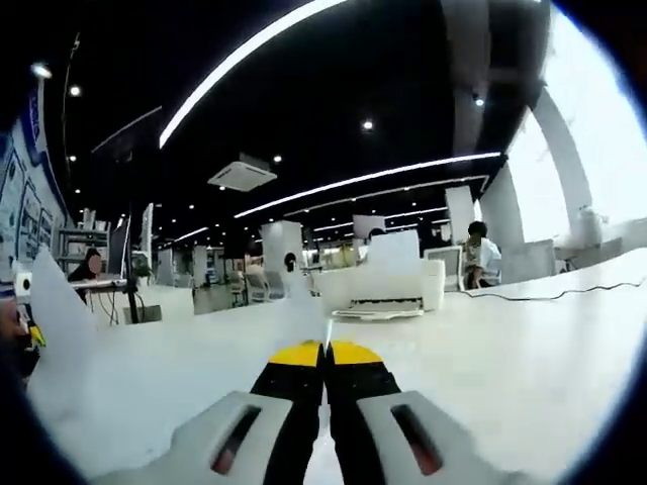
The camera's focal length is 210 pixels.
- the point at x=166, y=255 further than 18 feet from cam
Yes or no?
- no
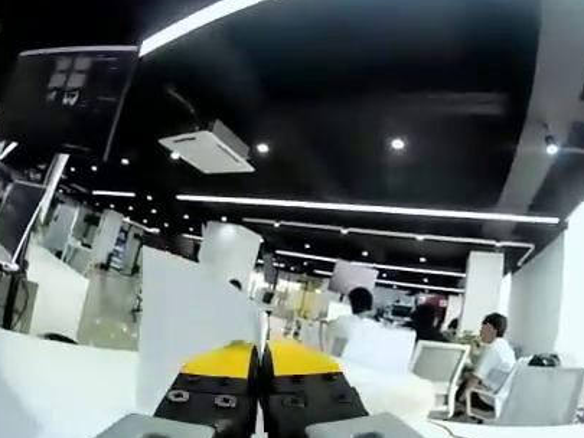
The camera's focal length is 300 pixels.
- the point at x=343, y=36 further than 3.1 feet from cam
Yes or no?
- yes
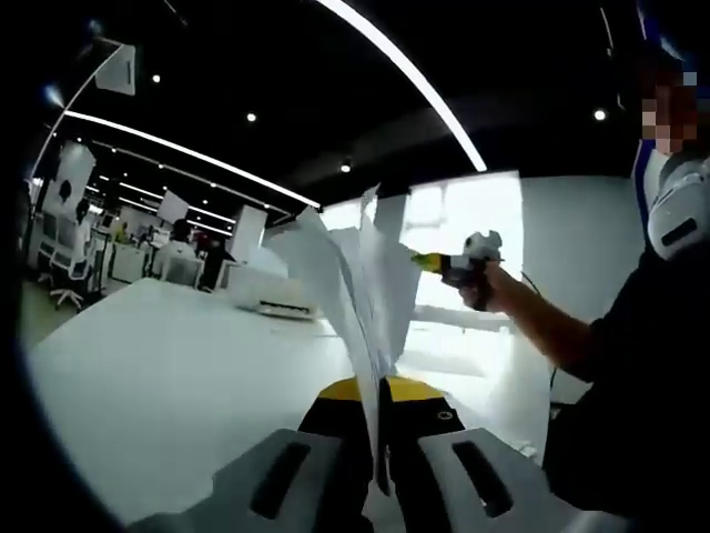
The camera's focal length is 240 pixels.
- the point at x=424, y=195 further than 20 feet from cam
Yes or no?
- no
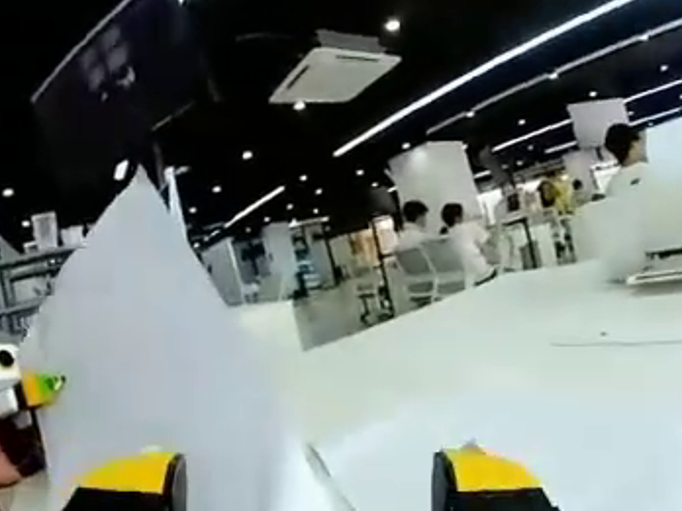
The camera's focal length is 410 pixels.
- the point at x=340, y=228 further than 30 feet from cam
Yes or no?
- no
